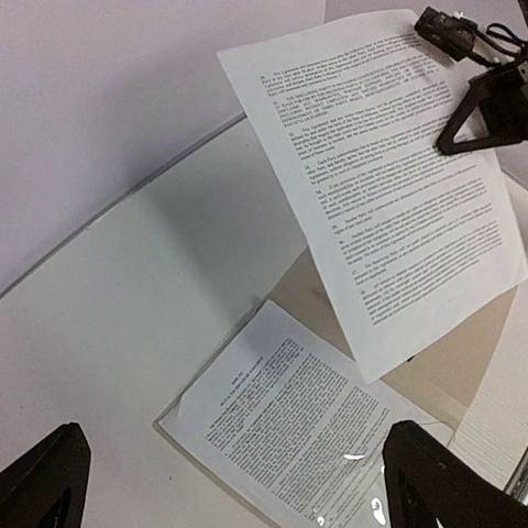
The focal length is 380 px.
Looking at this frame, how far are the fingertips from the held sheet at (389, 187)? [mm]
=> 255mm
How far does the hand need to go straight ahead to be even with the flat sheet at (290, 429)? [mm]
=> 217mm
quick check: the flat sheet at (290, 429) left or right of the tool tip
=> right
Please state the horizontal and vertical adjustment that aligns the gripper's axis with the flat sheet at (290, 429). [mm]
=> right 64mm, then down 264mm
